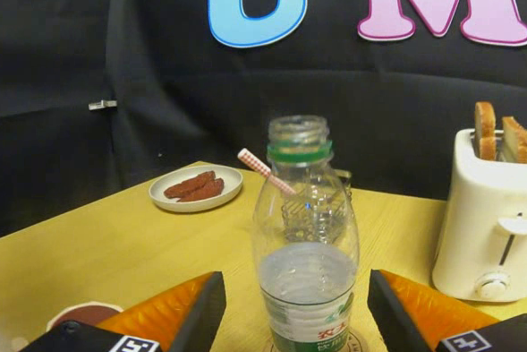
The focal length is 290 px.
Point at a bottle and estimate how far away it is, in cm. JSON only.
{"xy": [307, 244], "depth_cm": 12.3}
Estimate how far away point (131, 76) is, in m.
0.887
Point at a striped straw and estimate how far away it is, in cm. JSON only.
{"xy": [247, 157], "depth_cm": 32.6}
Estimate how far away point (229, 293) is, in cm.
29.3
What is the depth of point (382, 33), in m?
0.490
